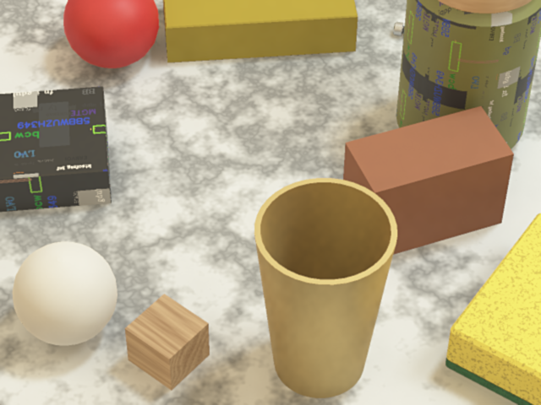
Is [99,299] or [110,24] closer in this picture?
[99,299]

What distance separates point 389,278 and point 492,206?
0.076 metres

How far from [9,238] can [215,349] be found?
0.148 m

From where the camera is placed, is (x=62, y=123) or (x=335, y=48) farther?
(x=335, y=48)

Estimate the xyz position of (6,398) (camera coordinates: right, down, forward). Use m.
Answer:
(-0.142, 0.106, 0.811)

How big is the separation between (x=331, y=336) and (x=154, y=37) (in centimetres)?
29.3

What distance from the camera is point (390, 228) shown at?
75.0 centimetres

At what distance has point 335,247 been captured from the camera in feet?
2.626

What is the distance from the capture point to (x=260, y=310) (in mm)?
853

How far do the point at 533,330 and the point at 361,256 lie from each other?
3.96 inches

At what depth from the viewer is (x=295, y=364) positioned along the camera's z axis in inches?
31.17

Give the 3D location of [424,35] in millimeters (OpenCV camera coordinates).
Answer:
(89, -97, 869)

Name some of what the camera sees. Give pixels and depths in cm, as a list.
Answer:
- ball [64,293]: 79.6 cm
- block [435,175]: 84.4 cm

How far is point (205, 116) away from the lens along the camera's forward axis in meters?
0.960

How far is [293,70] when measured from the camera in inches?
38.98

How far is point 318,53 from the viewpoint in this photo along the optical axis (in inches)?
39.37

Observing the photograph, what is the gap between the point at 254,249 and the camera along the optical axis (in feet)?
2.901
